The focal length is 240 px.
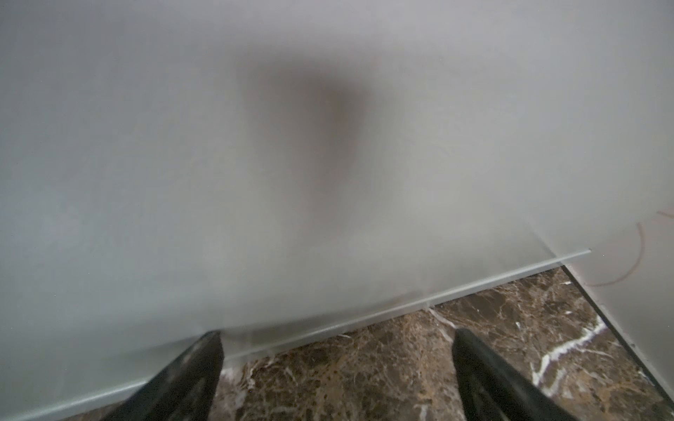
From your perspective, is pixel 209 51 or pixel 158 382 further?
pixel 158 382

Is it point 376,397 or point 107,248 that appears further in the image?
point 376,397

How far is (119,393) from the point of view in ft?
0.373

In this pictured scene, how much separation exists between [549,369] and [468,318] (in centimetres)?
5.5

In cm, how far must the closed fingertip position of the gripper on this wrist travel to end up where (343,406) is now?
6.8

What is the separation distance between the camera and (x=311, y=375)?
140 millimetres

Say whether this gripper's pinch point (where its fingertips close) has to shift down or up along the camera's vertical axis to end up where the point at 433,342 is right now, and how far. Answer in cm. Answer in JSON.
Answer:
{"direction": "down", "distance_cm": 3.5}

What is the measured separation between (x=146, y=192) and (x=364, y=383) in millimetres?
148

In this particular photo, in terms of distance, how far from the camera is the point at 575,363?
0.162m

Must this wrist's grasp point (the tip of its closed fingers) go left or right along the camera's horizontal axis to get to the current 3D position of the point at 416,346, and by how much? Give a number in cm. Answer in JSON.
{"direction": "right", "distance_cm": 5.4}

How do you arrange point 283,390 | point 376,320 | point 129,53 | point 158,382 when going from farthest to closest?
1. point 376,320
2. point 283,390
3. point 158,382
4. point 129,53

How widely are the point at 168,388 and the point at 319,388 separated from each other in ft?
0.316

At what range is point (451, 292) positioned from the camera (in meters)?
0.166

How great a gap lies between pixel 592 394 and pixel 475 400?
0.484 ft

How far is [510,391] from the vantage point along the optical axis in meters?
0.063

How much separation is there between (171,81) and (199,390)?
0.298ft

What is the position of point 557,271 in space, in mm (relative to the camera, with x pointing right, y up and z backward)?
(193, -52, -206)

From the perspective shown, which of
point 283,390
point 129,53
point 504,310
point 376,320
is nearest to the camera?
point 129,53

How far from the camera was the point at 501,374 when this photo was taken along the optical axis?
0.222 ft

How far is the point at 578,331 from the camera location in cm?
17.6

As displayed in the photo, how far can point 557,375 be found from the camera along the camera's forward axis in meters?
0.157

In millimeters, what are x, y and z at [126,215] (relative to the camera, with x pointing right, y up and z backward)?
(-46, -2, -52)

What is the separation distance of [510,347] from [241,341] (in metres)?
0.177

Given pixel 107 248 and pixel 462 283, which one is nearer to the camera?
pixel 107 248

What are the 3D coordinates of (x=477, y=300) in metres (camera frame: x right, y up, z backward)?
(0.107, -0.067, -0.181)

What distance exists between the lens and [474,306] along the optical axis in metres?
0.178

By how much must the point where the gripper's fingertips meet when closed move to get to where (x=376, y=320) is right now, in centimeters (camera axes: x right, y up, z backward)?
(2.7, -1.9, -6.2)
